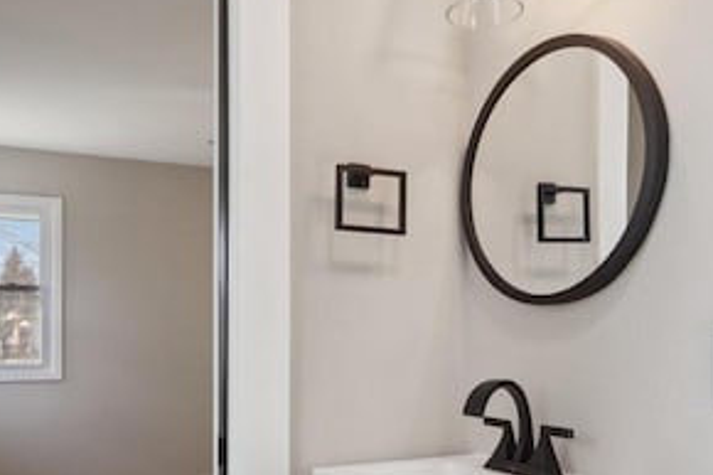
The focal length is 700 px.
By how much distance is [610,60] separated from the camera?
56.7 inches

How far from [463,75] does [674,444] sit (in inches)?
38.7

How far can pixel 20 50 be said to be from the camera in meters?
3.18

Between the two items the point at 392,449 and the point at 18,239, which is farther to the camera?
the point at 18,239

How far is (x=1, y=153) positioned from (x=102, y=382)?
5.54ft

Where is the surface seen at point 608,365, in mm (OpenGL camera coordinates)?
(487, -257, -1399)

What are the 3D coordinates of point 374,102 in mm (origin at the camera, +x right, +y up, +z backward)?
(34, 302, -1697)

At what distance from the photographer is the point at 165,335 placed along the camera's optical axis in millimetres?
5019

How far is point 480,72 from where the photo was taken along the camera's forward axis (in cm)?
177

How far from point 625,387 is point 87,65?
290cm

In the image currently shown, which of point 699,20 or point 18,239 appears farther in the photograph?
point 18,239

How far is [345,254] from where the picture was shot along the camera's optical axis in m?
1.61

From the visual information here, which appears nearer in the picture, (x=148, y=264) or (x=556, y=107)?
(x=556, y=107)

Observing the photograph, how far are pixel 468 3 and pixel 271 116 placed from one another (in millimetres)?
487

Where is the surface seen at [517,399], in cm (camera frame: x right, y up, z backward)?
(33, -35, -148)

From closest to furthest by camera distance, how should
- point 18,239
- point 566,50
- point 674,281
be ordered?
1. point 674,281
2. point 566,50
3. point 18,239

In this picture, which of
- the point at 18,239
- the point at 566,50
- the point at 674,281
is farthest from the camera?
the point at 18,239

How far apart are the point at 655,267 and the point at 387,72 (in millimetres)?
749

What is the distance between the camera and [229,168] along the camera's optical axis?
4.97 ft

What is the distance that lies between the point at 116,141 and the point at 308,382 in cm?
355

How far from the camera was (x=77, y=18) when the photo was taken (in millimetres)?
2903

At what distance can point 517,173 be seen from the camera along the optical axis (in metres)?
1.62

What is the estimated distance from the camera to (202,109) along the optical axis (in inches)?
159
